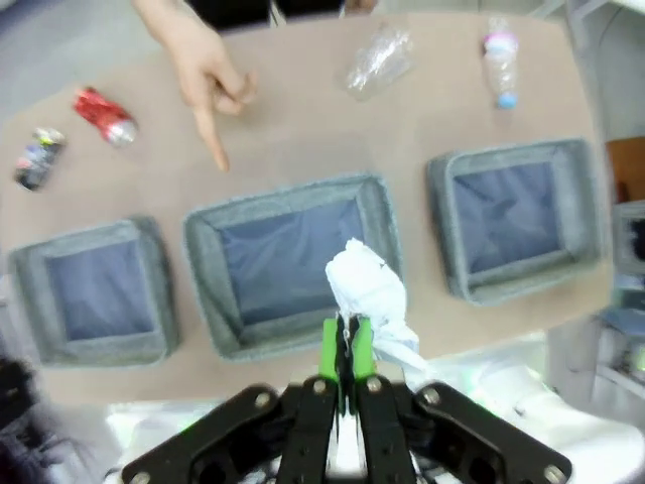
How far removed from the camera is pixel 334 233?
0.551 metres

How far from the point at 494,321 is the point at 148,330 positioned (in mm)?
591

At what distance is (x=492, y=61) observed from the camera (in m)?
0.520

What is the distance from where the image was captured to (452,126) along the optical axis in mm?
548

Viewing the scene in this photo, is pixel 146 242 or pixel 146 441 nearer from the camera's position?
pixel 146 242

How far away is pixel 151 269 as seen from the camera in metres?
0.487

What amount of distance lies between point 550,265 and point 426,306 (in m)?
0.242

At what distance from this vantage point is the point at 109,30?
1298 mm

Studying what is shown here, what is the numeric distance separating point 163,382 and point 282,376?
0.703 feet

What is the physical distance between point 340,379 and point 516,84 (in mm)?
635

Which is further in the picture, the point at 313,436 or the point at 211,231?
the point at 211,231

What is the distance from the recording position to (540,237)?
566 mm

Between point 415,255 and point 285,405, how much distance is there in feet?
1.600

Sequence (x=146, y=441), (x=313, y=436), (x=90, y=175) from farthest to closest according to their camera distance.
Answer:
1. (x=146, y=441)
2. (x=90, y=175)
3. (x=313, y=436)

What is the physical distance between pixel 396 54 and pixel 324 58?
0.121 m

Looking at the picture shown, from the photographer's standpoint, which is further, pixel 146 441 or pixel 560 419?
pixel 146 441

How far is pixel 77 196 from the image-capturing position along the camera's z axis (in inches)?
20.99

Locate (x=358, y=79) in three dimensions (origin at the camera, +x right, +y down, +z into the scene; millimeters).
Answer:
(47, -243, 489)

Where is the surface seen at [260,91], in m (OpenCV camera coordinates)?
(-0.103, -0.245, 0.532)

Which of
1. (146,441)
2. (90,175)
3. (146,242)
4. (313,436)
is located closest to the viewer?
(313,436)

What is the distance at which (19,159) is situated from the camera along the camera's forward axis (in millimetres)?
518

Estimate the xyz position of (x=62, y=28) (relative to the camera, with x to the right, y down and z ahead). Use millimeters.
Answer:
(-1363, -1134, 1278)

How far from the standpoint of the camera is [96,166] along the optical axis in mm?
531
